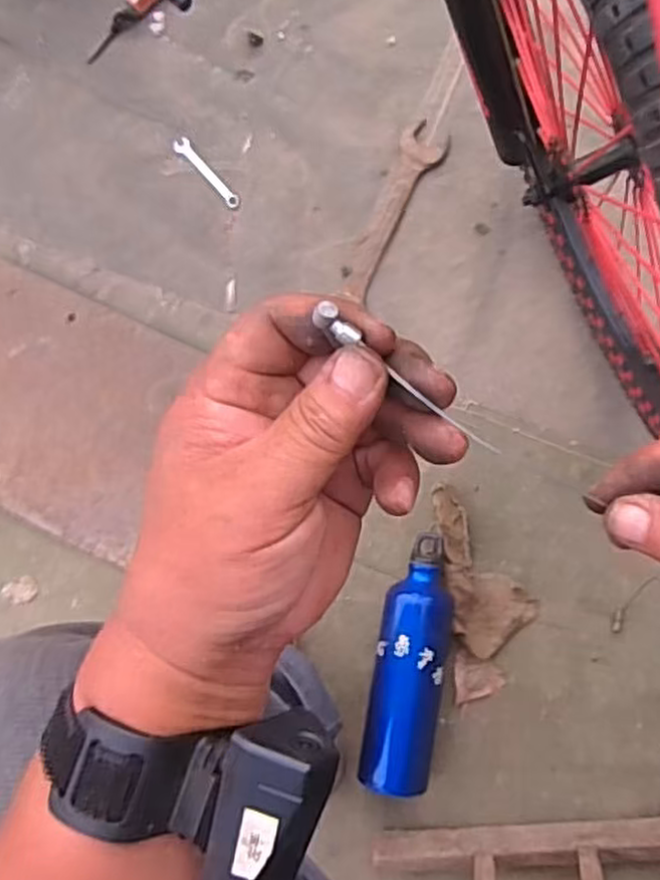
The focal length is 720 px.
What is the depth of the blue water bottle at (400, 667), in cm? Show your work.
Edges: (430, 533), (390, 798)
True size across the line of sight: about 27.2 cm
Size in pixels = sqrt((430 - 390)^2 + (798 - 533)^2) = 268 px
Depth = focal length * true size / size in pixels = 720 * 27.2 / 268 = 73.1 cm
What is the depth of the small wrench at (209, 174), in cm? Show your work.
Edges: (175, 139), (239, 206)
True size across the line of sight: about 10.7 cm
Size in pixels = sqrt((239 - 175)^2 + (206 - 139)^2) = 93 px
Depth = focal length * true size / size in pixels = 720 * 10.7 / 93 = 82.8 cm
